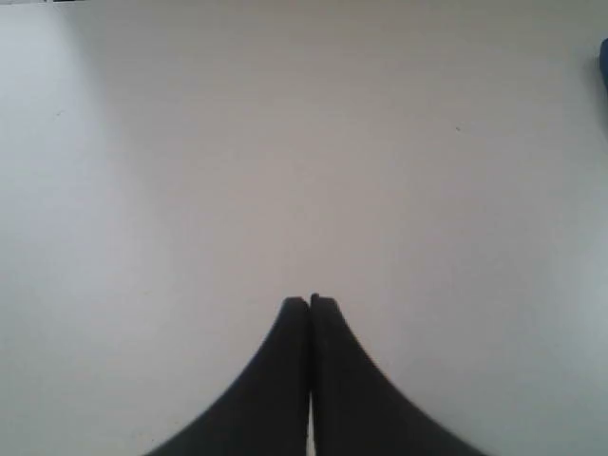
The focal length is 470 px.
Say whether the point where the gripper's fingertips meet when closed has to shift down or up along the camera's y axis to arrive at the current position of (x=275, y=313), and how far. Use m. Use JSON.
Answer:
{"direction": "down", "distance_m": 0.029}

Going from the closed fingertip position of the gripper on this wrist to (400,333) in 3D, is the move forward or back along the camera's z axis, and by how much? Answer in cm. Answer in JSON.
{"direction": "forward", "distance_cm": 13.6}

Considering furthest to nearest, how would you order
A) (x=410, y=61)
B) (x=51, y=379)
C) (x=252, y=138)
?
1. (x=410, y=61)
2. (x=252, y=138)
3. (x=51, y=379)

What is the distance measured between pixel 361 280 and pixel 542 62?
0.346 m

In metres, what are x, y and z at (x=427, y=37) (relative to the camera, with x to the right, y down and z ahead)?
(0.143, -0.195, 0.541)

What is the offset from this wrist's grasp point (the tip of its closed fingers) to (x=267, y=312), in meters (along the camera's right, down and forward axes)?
(-0.022, 0.029, 0.150)

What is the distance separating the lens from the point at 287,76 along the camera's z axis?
0.487 m

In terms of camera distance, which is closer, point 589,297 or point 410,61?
point 589,297

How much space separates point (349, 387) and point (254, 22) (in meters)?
0.593

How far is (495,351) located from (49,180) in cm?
33.7

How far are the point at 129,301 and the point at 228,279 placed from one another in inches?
2.31

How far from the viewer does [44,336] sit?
0.863 ft

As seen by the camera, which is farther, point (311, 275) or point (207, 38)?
point (207, 38)

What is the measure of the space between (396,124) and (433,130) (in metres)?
0.032

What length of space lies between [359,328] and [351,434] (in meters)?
0.201

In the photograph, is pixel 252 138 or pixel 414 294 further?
pixel 252 138

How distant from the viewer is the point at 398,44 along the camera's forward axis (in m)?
0.534

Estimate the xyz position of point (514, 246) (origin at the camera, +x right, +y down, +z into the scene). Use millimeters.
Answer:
(135, 25, 301)

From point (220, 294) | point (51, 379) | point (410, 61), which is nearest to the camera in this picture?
point (51, 379)

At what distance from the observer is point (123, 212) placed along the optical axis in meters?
0.340

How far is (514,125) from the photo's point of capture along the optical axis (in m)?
0.400

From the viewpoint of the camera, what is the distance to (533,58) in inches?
19.26

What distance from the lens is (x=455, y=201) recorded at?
334 millimetres

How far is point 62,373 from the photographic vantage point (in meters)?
0.246

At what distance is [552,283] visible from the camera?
0.912 feet

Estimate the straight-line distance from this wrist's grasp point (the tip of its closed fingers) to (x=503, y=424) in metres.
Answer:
0.150

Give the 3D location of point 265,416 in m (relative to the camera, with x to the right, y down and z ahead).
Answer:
(-0.005, 0.030, 0.068)
